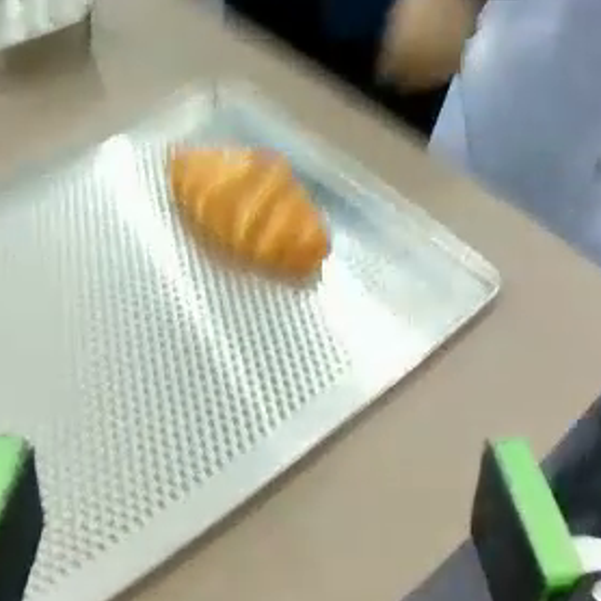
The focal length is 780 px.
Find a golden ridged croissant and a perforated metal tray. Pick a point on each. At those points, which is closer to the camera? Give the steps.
Golden ridged croissant: at (241, 199), depth ≈ 52.7 cm
Perforated metal tray: at (167, 375), depth ≈ 47.3 cm
Depths: 47.3 < 52.7
Closer: perforated metal tray
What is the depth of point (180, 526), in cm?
40.4
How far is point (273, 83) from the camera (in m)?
0.699
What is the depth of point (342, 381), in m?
0.476
